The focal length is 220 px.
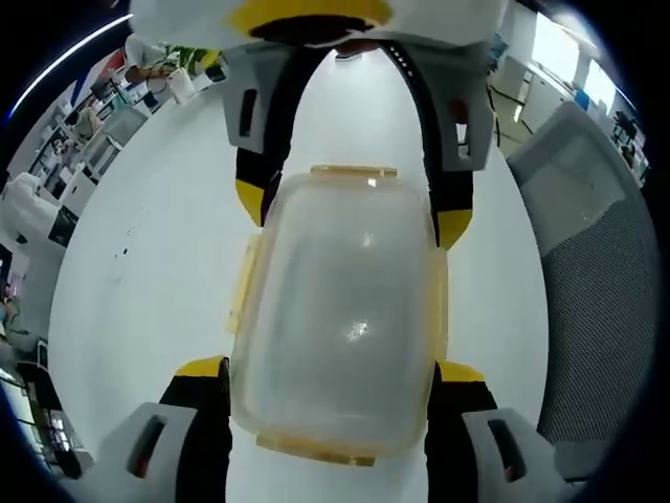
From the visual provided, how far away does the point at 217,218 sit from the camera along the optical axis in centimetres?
24.1

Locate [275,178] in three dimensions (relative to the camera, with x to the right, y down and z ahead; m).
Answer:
(-0.031, -0.045, 0.116)

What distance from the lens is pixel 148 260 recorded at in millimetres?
234

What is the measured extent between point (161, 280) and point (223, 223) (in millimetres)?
111

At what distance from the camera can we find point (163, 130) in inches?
17.29

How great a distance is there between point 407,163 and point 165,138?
593 millimetres

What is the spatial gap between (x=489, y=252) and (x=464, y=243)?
0.03 metres

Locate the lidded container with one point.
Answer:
(341, 304)

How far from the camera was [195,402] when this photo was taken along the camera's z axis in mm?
58

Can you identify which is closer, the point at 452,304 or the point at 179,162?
the point at 452,304

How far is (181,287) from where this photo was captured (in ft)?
0.68

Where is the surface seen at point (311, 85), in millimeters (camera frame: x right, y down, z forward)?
(-44, -380, 375)

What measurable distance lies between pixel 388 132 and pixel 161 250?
1.162 feet

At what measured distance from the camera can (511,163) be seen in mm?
230

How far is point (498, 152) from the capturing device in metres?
0.24

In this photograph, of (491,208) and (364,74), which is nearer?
(491,208)

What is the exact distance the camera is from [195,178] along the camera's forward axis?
0.933ft

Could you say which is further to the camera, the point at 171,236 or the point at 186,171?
the point at 186,171
